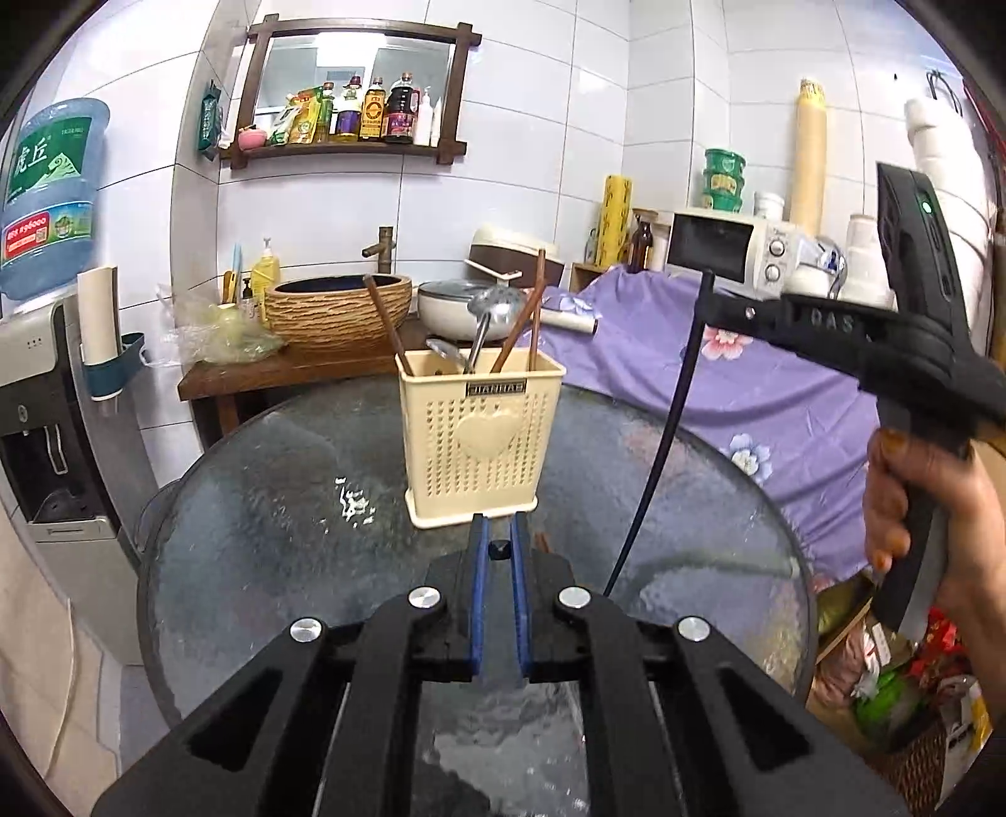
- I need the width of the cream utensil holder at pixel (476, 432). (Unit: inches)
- 5.3 inches
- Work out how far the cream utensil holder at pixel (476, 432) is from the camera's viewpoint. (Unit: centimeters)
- 33.5 centimeters
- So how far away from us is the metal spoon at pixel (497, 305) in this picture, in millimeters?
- 366 millimeters
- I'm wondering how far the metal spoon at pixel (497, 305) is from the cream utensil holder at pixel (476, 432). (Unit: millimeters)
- 129 millimeters
